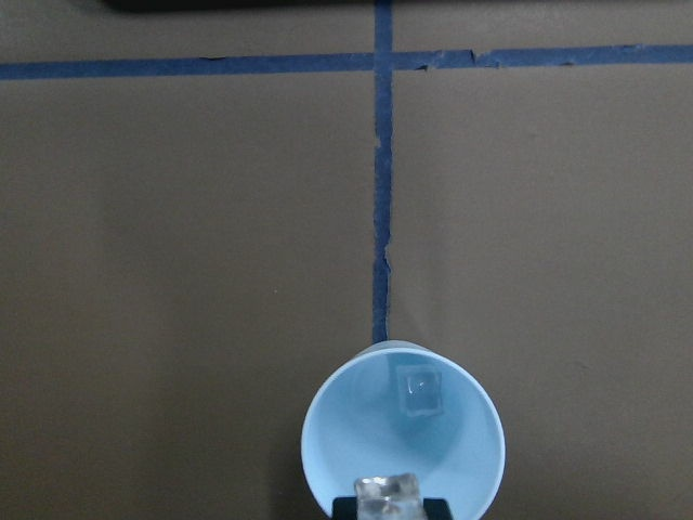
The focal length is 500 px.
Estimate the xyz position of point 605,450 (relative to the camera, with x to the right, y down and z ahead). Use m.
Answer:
(0.136, 0.101, 0.264)

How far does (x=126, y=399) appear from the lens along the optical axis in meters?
0.284

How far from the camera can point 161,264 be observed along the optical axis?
28.2 cm

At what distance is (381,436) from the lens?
26.6 cm

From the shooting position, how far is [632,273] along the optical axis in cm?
26.3

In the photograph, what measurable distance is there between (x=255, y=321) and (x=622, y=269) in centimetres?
19.9

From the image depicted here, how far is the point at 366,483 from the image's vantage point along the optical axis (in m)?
0.162

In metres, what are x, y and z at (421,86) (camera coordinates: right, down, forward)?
(0.040, -0.093, 0.271)

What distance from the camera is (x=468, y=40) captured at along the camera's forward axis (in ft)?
0.882

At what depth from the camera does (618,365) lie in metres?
0.264

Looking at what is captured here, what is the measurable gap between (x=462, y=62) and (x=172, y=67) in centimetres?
16.1

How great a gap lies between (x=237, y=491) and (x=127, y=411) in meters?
0.077

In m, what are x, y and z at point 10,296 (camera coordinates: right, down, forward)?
(-0.196, 0.022, 0.289)

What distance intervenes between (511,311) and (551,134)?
3.79 inches

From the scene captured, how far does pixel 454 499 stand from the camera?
0.205 m

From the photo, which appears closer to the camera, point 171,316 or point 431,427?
point 431,427

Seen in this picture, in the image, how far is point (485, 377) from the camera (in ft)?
0.883

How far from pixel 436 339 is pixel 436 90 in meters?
0.135

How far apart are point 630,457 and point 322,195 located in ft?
0.706

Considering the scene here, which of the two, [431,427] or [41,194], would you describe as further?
[41,194]
